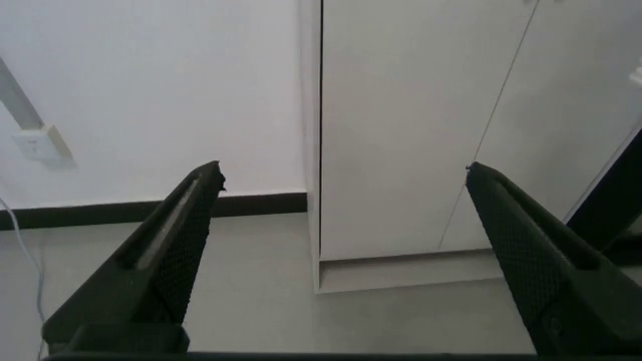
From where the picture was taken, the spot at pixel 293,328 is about 26 in away.
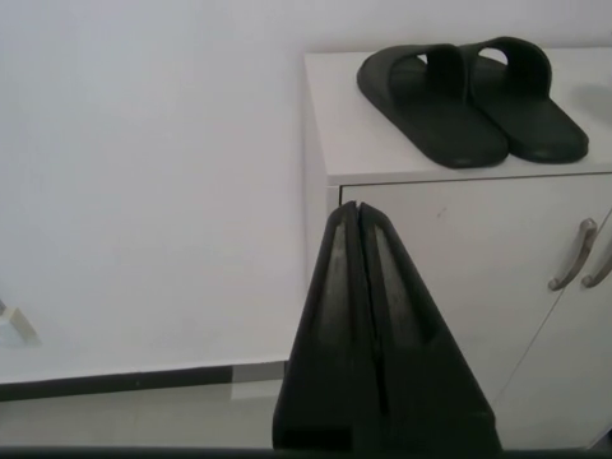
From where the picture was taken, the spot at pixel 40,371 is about 33 in away.
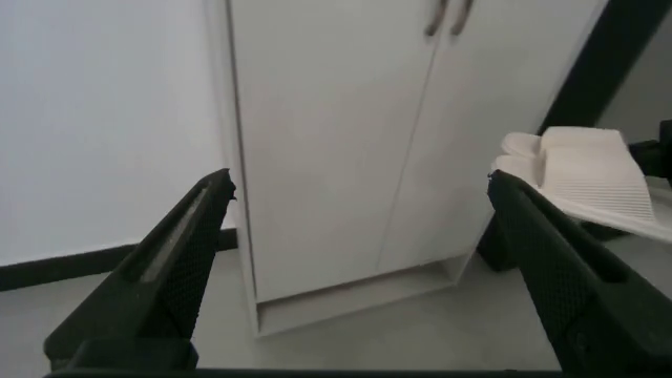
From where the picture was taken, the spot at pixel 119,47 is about 20 in away.
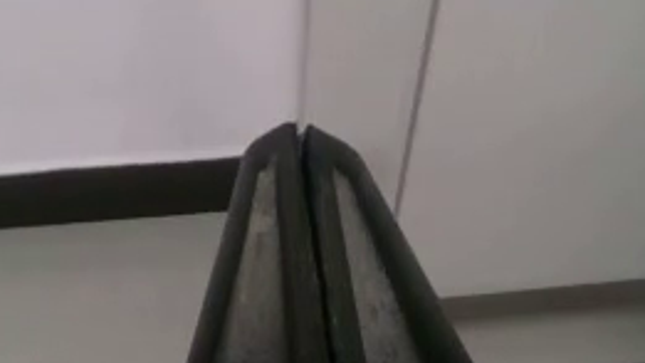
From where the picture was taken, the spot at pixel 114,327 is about 28 in away.
